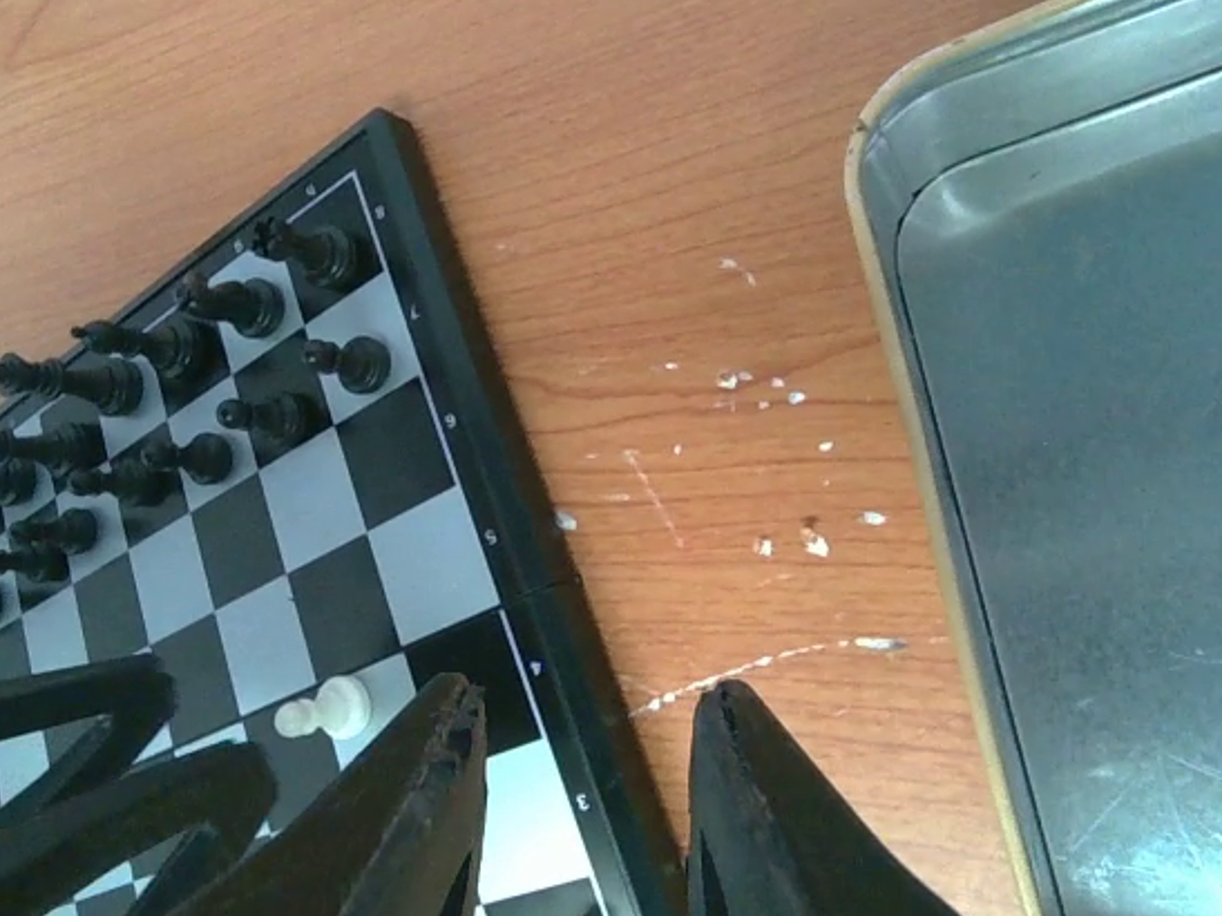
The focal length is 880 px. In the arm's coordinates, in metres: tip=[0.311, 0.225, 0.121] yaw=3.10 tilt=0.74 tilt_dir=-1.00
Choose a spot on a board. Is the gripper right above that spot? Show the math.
Board: at (389, 555)
Where the gripper would land: (834, 611)
Error right in the picture ≈ -0.111 m
Error up in the picture ≈ 0.010 m
Picture right, in the arm's axes = (cos(yaw), sin(yaw)) = (cos(3.10), sin(3.10)) = (-0.999, 0.042)
Picture up, in the arm's axes = (-sin(yaw), cos(yaw)) = (-0.042, -0.999)
Move = error right · picture right + error up · picture up = -0.111 · (-0.999, 0.042) + 0.010 · (-0.042, -0.999) = (0.110, -0.015) m
New position = tip + move = (0.311, 0.225) + (0.110, -0.015) = (0.421, 0.210) m
Distance to move = √(0.110² + (-0.015)²) = 0.111 m
Lined up (within 0.02 m)? 0.111 ≥ 0.02, so no
